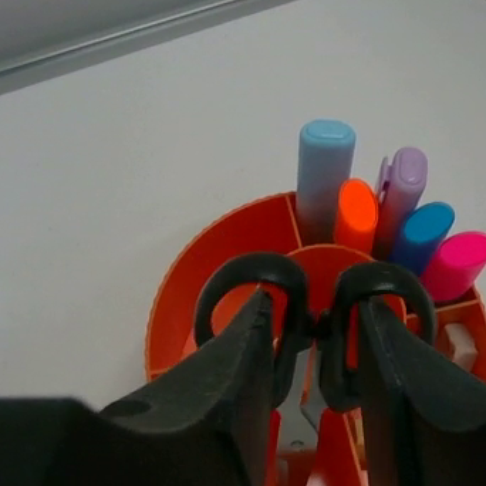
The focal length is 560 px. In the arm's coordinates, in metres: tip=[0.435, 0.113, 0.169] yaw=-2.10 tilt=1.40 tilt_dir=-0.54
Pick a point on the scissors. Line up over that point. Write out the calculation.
Scissors: pixel (307, 334)
Going straight down, the gripper lands at: (315, 306)
Error right in the picture ≈ -0.003 m
Error up in the picture ≈ -0.010 m
Picture right, in the arm's axes = (cos(yaw), sin(yaw)) = (cos(-2.10), sin(-2.10)) = (-0.505, -0.863)
Picture up, in the arm's axes = (-sin(yaw), cos(yaw)) = (0.863, -0.505)
Move = error right × picture right + error up × picture up = -0.003 × (-0.505, -0.863) + (-0.010) × (0.863, -0.505) = (-0.007, 0.008) m
New position = tip + move = (0.435, 0.113) + (-0.007, 0.008) = (0.428, 0.121) m
Length of the move = √((-0.007)² + 0.008²) = 0.011 m
Lined up to begin with (within 0.02 m)? 0.011 < 0.02, so yes
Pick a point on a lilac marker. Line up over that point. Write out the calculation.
Lilac marker: pixel (402, 179)
Going straight down, the gripper lands at: (315, 306)
Error right in the picture ≈ 0.036 m
Error up in the picture ≈ 0.070 m
Picture right, in the arm's axes = (cos(yaw), sin(yaw)) = (cos(-2.10), sin(-2.10)) = (-0.505, -0.863)
Picture up, in the arm's axes = (-sin(yaw), cos(yaw)) = (0.863, -0.505)
Move = error right × picture right + error up × picture up = 0.036 × (-0.505, -0.863) + 0.070 × (0.863, -0.505) = (0.042, -0.066) m
New position = tip + move = (0.435, 0.113) + (0.042, -0.066) = (0.477, 0.047) m
Length of the move = √(0.042² + (-0.066)²) = 0.078 m
Lined up to begin with (within 0.02 m)? 0.078 ≥ 0.02, so no
